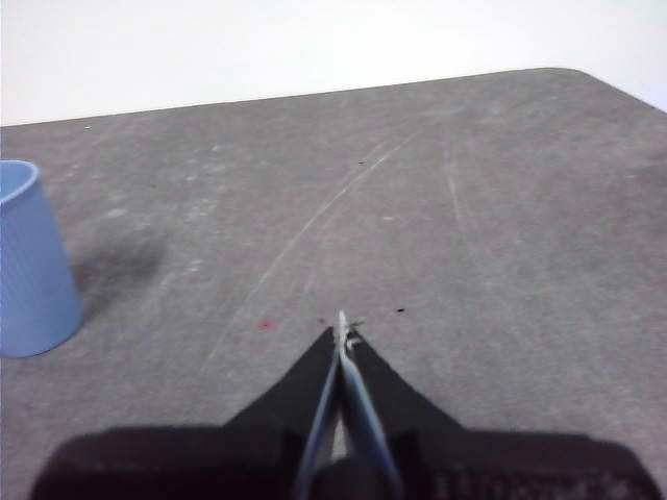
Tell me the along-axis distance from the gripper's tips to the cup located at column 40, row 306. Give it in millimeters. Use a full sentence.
The forward offset of the cup located at column 40, row 306 from the gripper's fingertips along the tool axis is 140 millimeters.
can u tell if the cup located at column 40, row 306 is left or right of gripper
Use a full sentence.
Relative to the gripper, the cup located at column 40, row 306 is on the left.
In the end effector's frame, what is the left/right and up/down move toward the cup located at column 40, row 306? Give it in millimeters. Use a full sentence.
The in-plane displacement from the gripper axis to the cup located at column 40, row 306 amounts to 183 millimeters left and 65 millimeters down.
